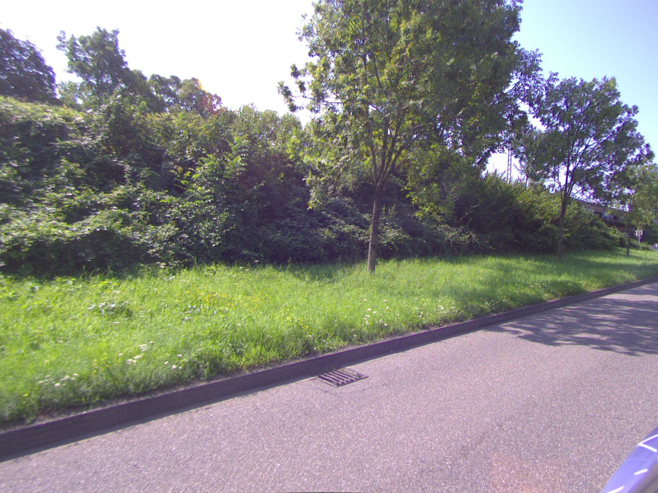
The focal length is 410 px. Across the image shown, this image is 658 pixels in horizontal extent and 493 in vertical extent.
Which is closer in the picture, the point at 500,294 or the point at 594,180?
the point at 500,294

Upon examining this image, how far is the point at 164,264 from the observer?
31.6 ft

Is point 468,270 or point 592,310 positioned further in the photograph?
point 468,270

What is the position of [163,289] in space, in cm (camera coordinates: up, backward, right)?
(-78, -757, -309)

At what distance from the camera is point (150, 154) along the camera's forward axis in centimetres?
1423

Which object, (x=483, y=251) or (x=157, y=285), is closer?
(x=157, y=285)

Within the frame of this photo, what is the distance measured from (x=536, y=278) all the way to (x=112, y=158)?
13.4m

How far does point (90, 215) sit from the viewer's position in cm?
1045

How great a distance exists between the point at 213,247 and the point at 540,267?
42.7 feet

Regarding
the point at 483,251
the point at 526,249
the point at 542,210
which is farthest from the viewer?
the point at 542,210

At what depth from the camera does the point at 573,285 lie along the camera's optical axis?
11032 millimetres

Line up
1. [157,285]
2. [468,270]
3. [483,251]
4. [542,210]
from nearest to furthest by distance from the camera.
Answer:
[157,285], [468,270], [483,251], [542,210]

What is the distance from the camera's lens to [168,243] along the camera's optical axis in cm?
1013

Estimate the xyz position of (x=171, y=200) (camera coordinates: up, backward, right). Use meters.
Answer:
(1.28, -11.78, -4.59)

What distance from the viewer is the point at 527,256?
2090cm

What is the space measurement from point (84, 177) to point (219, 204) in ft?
13.2

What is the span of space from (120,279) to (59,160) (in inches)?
240

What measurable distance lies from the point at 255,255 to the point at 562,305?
786 centimetres

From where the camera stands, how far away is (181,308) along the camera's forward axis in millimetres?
6552

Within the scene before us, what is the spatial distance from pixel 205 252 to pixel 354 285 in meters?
4.10

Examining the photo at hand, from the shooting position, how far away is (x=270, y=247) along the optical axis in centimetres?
1231

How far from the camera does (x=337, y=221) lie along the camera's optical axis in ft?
51.2

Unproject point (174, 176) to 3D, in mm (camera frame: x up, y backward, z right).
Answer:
(2263, -13606, -5172)
